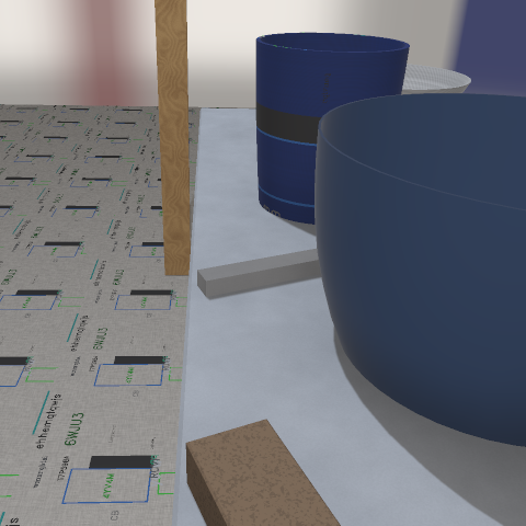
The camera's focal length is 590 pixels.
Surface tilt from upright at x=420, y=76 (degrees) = 32
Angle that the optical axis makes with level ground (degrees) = 27
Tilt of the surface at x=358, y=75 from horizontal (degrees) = 89
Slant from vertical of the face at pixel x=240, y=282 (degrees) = 0
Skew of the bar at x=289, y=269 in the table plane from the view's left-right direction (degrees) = 26
